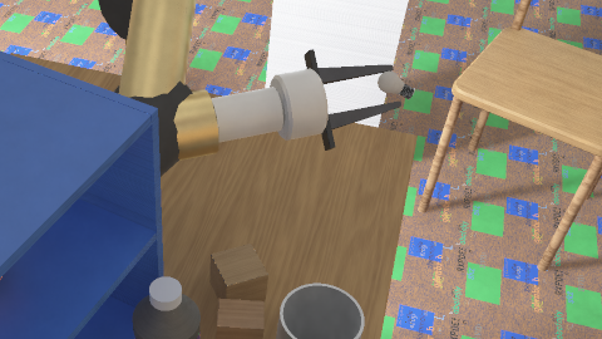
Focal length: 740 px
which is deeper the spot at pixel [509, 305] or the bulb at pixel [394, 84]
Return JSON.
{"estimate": "spot at pixel [509, 305]"}

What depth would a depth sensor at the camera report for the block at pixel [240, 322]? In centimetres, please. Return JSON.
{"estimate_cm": 77.3}

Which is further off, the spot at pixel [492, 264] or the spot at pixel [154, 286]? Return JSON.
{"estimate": "spot at pixel [492, 264]"}

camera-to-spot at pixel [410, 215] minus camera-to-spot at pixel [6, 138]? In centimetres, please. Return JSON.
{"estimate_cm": 177.2}

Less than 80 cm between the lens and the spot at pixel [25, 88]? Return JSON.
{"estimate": true}

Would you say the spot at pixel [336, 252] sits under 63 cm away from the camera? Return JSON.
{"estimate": false}

